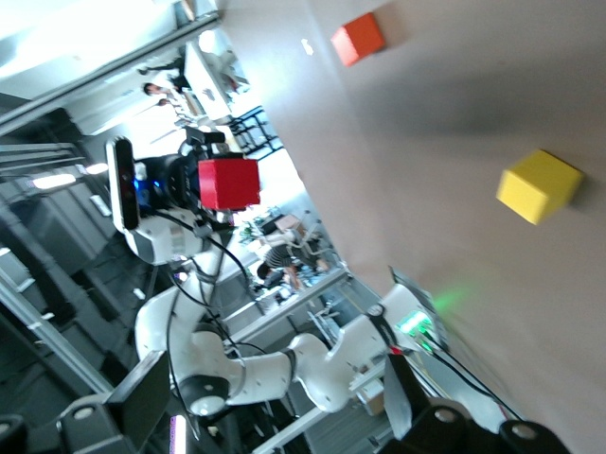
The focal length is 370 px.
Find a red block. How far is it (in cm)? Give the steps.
Location: (229, 183)
Opposite edges: (200, 184), (259, 184)
Size in the image = 259 - 200 = 59 px
Actual size ≈ 6.2 cm
Distance from the camera = focal length × actual size / size in the image = 370 × 6.2 / 59 = 38.9 cm
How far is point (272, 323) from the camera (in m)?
1.665
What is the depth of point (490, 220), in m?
0.536
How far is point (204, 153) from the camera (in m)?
0.416
